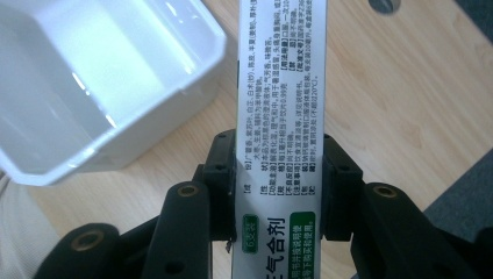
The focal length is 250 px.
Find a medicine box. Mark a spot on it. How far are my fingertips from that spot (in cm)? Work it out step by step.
Where the fingertips would meet: pixel (266, 153), depth ≈ 11.2 cm
Medicine box: pixel (281, 105), depth ≈ 8.5 cm
Ahead = object depth - fingertip depth = 8.5 - 11.2 = -2.7 cm
Right of the fingertips ≈ 0.3 cm
Down from the fingertips ≈ -1.8 cm
Straight-line distance = √(ahead² + right² + down²) = √((-2.7)² + 0.3² + (-1.8)²) = 3.3 cm
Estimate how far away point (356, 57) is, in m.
0.341
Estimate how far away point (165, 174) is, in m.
0.300
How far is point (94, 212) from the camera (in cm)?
28.7
